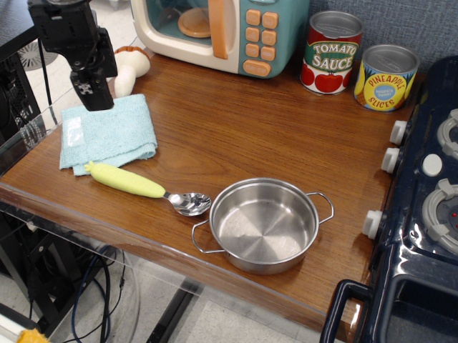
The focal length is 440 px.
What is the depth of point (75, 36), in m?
0.399
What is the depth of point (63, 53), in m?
0.400
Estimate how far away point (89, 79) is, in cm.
40.0
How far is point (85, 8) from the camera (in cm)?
39.2
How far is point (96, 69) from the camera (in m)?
0.404
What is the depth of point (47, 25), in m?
0.388
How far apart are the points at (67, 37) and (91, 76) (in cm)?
4.2
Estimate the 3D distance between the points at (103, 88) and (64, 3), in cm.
8.0
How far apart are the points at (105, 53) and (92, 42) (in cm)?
5.6
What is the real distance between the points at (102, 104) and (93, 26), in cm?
7.5
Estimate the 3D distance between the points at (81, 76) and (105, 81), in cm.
2.9
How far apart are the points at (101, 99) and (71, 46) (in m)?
0.056
